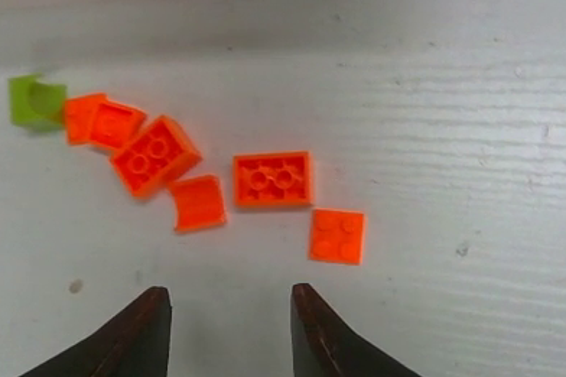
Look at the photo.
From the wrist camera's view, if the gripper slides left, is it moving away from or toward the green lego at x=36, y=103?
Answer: toward
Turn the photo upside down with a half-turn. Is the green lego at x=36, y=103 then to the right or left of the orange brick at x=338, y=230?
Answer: right
